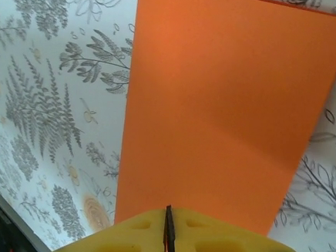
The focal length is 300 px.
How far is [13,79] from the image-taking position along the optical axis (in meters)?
0.28

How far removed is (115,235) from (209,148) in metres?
0.07

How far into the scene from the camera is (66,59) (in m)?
0.20

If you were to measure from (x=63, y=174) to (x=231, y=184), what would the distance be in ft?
0.60

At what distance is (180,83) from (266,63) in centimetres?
4.2

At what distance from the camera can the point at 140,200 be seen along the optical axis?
0.18m

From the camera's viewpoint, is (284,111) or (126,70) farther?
(126,70)

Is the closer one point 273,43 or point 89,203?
point 273,43

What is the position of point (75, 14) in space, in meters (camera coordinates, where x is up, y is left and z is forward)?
(0.069, 0.057, 0.181)

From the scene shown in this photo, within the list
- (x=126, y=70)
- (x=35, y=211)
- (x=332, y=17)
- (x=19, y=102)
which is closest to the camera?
(x=332, y=17)

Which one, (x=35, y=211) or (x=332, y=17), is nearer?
(x=332, y=17)

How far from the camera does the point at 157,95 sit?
148mm

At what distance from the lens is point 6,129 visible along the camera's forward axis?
1.137 feet

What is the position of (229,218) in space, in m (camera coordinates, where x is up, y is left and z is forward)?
(-0.041, -0.028, 0.137)

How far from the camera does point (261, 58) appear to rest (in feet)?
0.34

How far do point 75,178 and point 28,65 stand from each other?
0.10 m

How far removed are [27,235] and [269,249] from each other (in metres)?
0.42

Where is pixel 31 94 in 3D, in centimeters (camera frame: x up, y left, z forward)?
(2.8, 12.1, 26.4)

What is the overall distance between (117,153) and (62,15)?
9.6 cm

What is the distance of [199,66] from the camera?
0.406 ft

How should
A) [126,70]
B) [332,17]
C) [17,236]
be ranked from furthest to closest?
[17,236] > [126,70] > [332,17]

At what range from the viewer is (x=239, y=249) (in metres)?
0.07

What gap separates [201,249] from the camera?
72 mm
